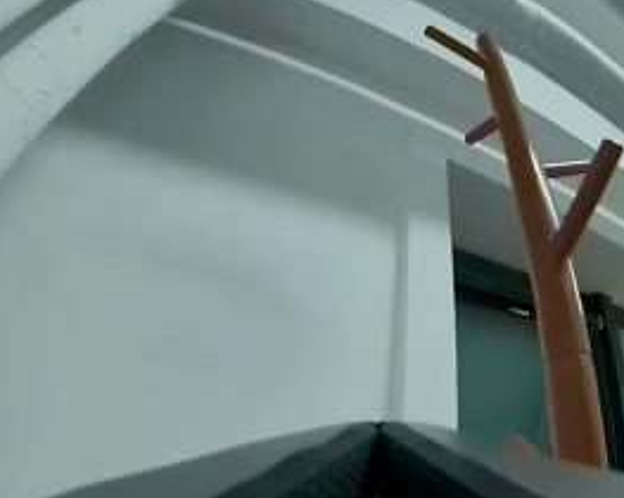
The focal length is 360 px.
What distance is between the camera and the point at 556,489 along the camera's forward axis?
0.06 metres

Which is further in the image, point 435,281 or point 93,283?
point 435,281

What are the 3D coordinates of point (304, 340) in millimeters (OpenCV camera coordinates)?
(-11, 124, 478)

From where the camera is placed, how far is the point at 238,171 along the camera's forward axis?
0.58 m

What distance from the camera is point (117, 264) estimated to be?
1.481ft

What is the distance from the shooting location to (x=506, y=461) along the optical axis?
71mm

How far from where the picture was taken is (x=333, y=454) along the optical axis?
89 millimetres

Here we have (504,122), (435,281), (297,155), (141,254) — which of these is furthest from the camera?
(297,155)

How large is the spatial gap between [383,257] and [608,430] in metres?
1.00

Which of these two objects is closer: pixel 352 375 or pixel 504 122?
pixel 504 122

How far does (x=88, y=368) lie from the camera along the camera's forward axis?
0.38 meters

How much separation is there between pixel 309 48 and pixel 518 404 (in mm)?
1143

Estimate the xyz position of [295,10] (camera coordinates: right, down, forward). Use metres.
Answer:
(-0.052, -0.534, 0.724)

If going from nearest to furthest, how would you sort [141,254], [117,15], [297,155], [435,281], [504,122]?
[504,122] < [117,15] < [141,254] < [435,281] < [297,155]

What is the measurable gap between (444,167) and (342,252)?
33.1 centimetres

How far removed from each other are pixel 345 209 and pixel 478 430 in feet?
2.42

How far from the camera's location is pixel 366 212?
24.31 inches

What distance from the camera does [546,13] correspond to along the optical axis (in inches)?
23.27

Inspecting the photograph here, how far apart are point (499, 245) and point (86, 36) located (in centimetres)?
101.9

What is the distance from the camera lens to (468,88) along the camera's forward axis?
0.79 meters

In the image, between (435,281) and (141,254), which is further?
(435,281)

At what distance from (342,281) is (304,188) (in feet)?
0.57

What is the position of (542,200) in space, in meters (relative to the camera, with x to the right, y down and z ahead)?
(0.175, -0.039, 0.237)
